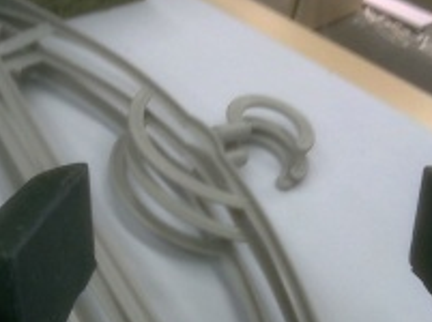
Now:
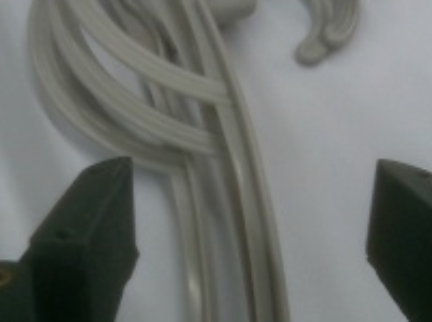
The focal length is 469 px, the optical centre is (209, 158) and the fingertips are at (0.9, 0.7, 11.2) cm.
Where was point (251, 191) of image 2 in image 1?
[281, 261]
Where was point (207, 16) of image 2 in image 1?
[226, 160]
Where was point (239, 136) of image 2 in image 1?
[263, 226]
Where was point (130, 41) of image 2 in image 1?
[178, 171]
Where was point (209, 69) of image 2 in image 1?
[234, 189]
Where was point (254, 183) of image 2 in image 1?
[281, 255]
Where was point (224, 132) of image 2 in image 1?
[253, 225]
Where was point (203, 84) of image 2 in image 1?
[232, 198]
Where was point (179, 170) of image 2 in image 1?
[226, 255]
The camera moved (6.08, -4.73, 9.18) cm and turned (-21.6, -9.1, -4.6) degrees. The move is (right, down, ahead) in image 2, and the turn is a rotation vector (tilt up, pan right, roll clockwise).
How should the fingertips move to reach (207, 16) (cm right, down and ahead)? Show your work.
In image 1: (226, 160)
Lens distortion: small
Corrected for the turn = (226, 160) rotated by (21.6, 9.1, 4.6) degrees = (314, -23)
Parallax in x = 314 − 207 = 107 px
Pixels from centre = 314 − 209 = 105 px
Depth = (focal length × move right − pixels from centre × move ahead) / parallax = (469 × 6.08 − 105 × 9.18) / 107 = (2851.52 − 963.9) / 107 = 1887.62 / 107 = 17.6 cm
Right of the camera = (x − centre x) × depth / focal length = (207 − 209) × 17.6 / 469 = -0.1 cm
Down from the camera = (y − centre y) × depth / focal length = (16 − 158) × 17.6 / 469 = -5.3 cm
Offset = (right, down, depth) − fingertips = (-0.1, -5.3, 17.6) − (0.9, 0.7, 11.2) = (-1.0, -6.0, 6.4) cm
Would the fingertips close on that exact spot? no
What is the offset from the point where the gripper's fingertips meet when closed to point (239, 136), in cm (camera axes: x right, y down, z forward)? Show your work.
In image 1: (263, 226)
Lens distortion: small
Corrected for the turn = (263, 226) rotated by (21.6, 9.1, 4.6) degrees = (344, 53)
Parallax in x = 344 − 239 = 105 px
Pixels from centre = 344 − 209 = 135 px
Depth = (focal length × move right − pixels from centre × move ahead) / parallax = (469 × 6.08 − 135 × 9.18) / 105 = (2851.52 − 1239.3) / 105 = 1612.22 / 105 = 15.4 cm
Right of the camera = (x − centre x) × depth / focal length = (239 − 209) × 15.4 / 469 = 1.0 cm
Down from the camera = (y − centre y) × depth / focal length = (136 − 158) × 15.4 / 469 = -0.7 cm
Offset = (right, down, depth) − fingertips = (1.0, -0.7, 15.4) − (0.9, 0.7, 11.2) = (0.1, -1.4, 4.2) cm
Would the fingertips close on that exact spot? no
